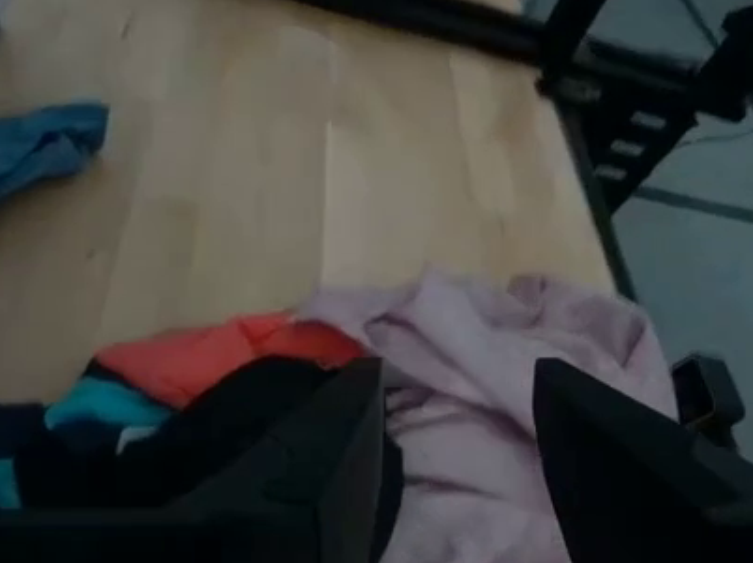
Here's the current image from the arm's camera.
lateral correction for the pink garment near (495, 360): Right.
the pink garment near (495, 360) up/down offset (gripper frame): Down 0.095 m.
